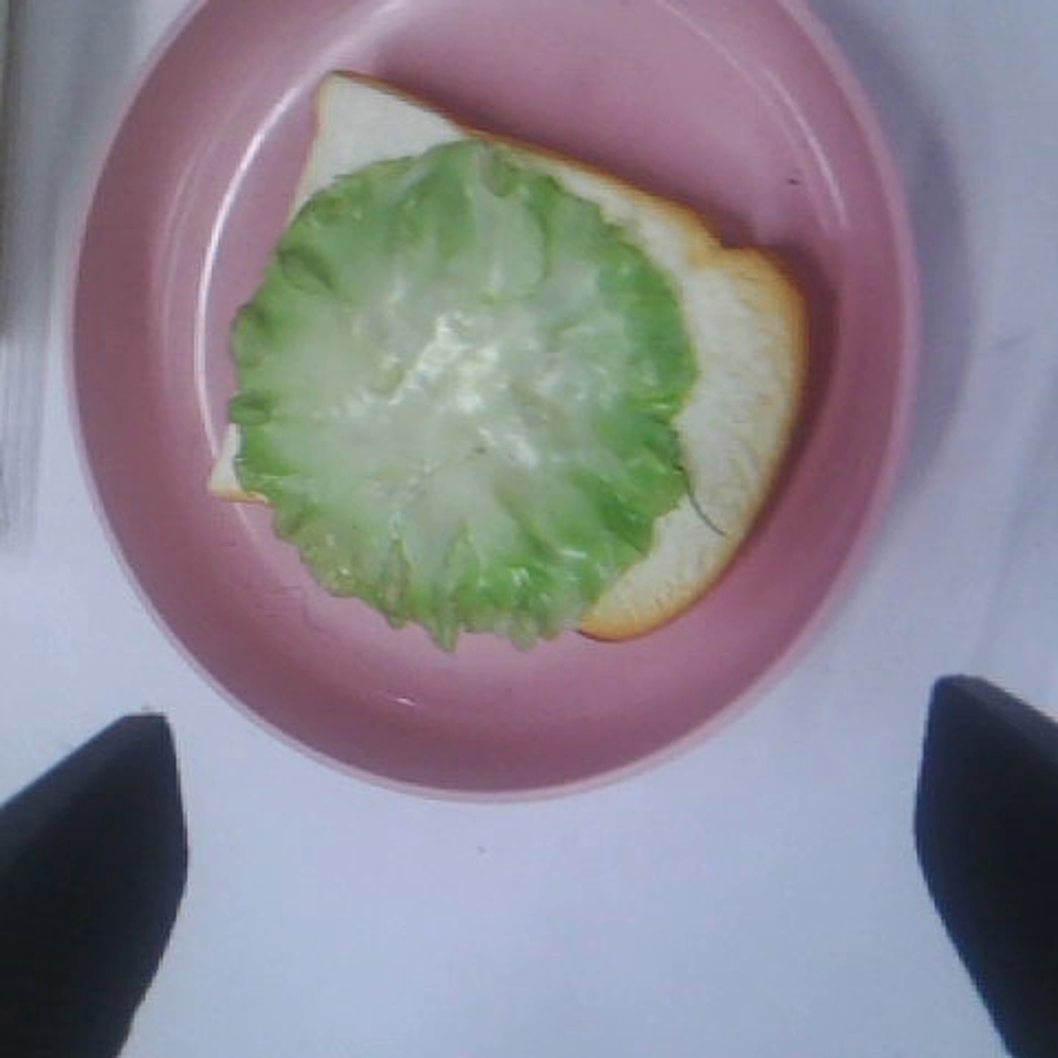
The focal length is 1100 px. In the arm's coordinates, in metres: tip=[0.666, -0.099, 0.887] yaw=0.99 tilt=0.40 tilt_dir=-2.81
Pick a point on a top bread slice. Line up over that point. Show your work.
Top bread slice: at (741, 307)
Going straight down, the gripper lands at: (697, 564)
Gap right in the image: about 0.008 m
Gap up in the image: about 0.055 m
Image right, in the arm's axes = (cos(yaw), sin(yaw)) = (cos(0.99), sin(0.99)) = (0.549, 0.836)
Image up, in the arm's axes = (-sin(yaw), cos(yaw)) = (-0.836, 0.549)
Move = gap right * image right + gap up * image up = 0.008 * (0.549, 0.836) + 0.055 * (-0.836, 0.549) = (-0.042, 0.037) m
Target = tip + move = (0.666, -0.099) + (-0.042, 0.037) = (0.624, -0.062) m
Distance to move = sqrt((-0.042)^2 + 0.037^2) = 0.056 m
Lined up to begin with (within 0.02 m)? 0.056 >= 0.02, so no
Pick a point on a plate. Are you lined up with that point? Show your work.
Plate: at (721, 104)
Going straight down, the gripper lands at: (697, 564)
Gap right in the image: about 0.000 m
Gap up in the image: about 0.098 m
Image right, in the arm's axes = (cos(yaw), sin(yaw)) = (cos(0.99), sin(0.99)) = (0.549, 0.836)
Image up, in the arm's axes = (-sin(yaw), cos(yaw)) = (-0.836, 0.549)
Move = gap right * image right + gap up * image up = 0.000 * (0.549, 0.836) + 0.098 * (-0.836, 0.549) = (-0.082, 0.054) m
Target = tip + move = (0.666, -0.099) + (-0.082, 0.054) = (0.584, -0.045) m
Distance to move = sqrt((-0.082)^2 + 0.054^2) = 0.098 m
Lined up (within 0.02 m)? 0.098 >= 0.02, so no
